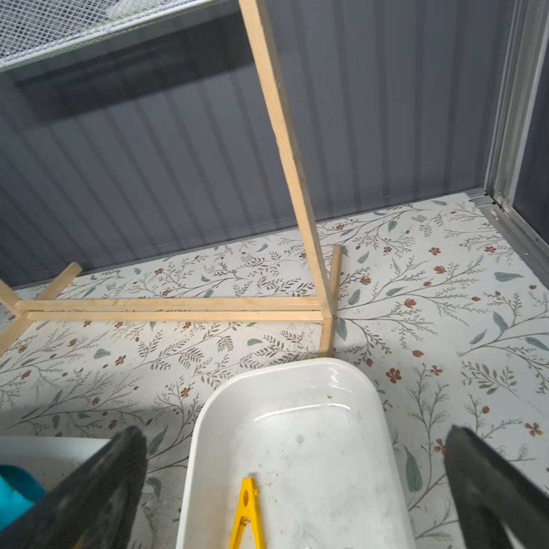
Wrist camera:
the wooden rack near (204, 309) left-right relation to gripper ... Left
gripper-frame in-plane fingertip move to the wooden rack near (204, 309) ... 5.5 inches left, 6.3 inches down
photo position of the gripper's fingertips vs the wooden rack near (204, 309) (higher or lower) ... Lower
